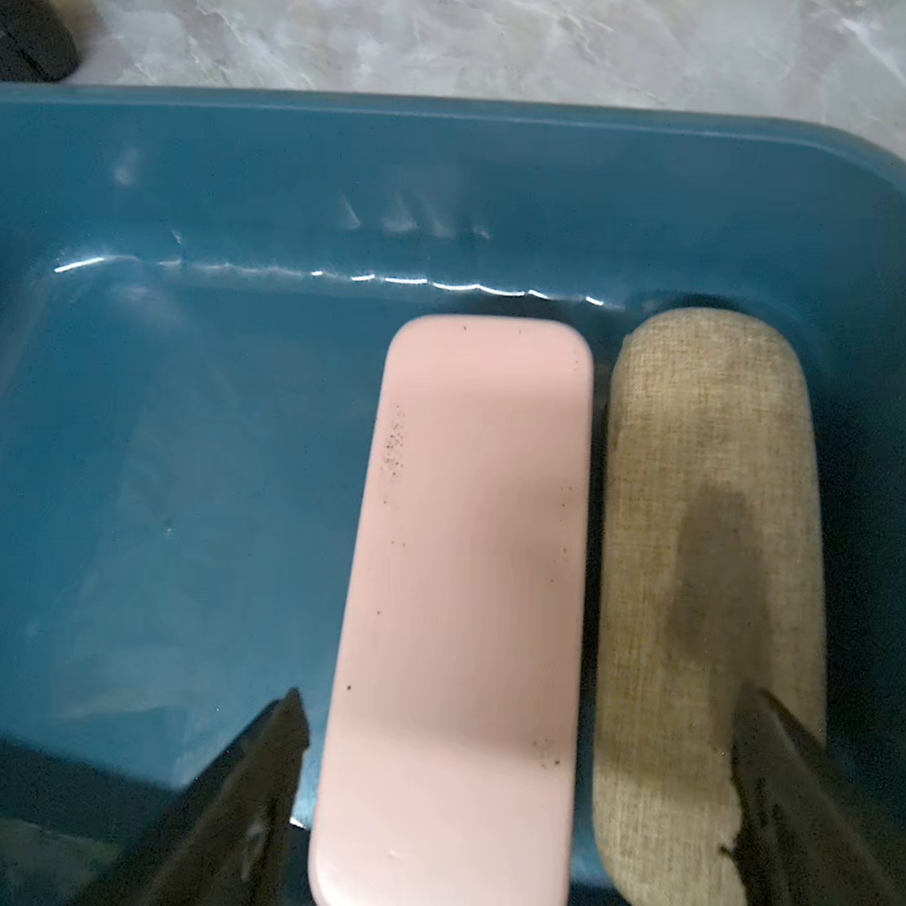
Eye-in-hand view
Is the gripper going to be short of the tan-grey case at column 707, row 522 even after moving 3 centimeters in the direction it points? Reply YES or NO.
YES
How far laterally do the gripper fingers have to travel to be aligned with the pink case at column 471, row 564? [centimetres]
For the pink case at column 471, row 564: 1.1 centimeters left.
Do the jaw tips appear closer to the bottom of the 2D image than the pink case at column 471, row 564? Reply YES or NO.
YES.
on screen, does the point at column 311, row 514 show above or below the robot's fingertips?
In the photo, the point at column 311, row 514 is above the robot's fingertips.
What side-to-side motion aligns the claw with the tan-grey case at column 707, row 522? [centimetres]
Something like 5.5 centimeters right.
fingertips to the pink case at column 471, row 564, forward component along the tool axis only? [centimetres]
Close to 6.3 centimeters.
